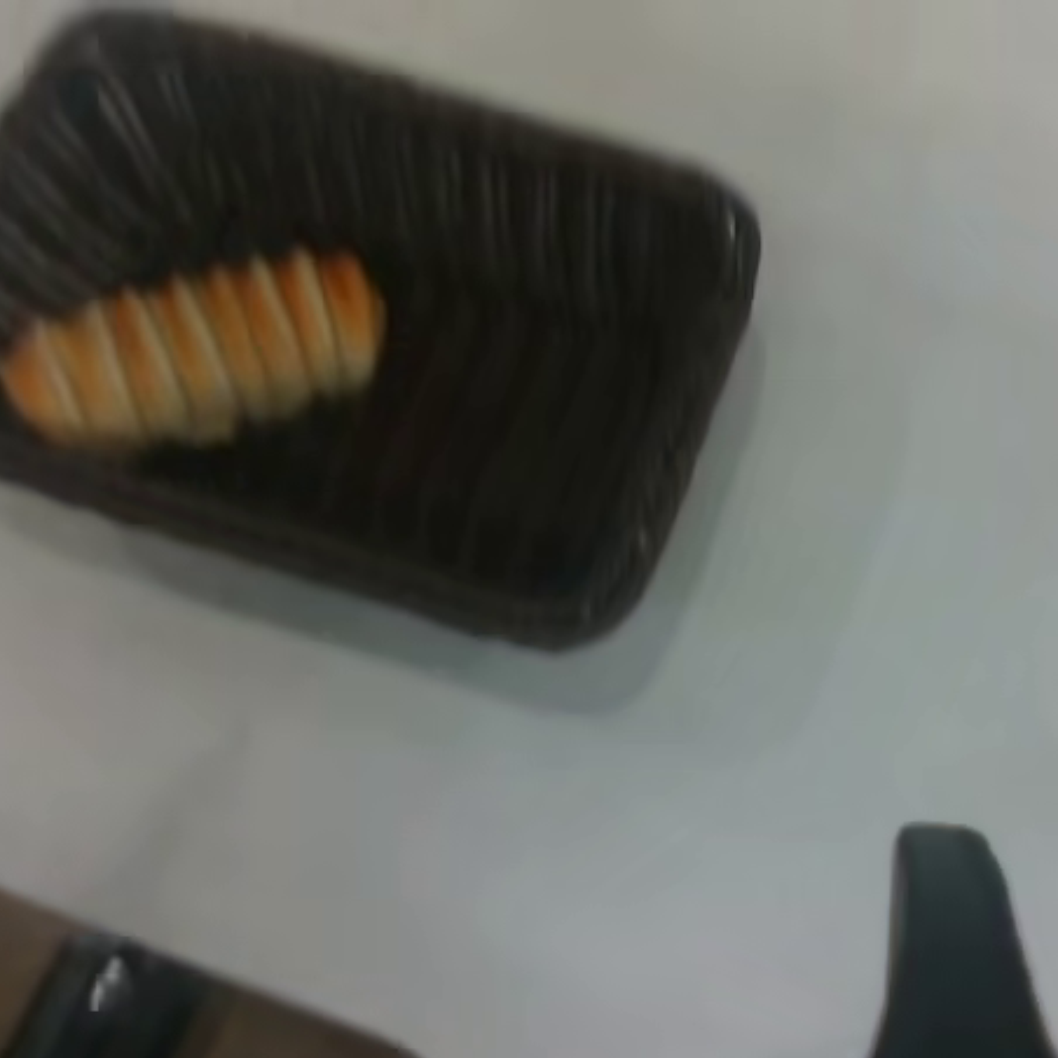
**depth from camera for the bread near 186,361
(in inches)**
22.3 in

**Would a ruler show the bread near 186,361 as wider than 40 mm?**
yep

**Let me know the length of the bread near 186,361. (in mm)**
147 mm

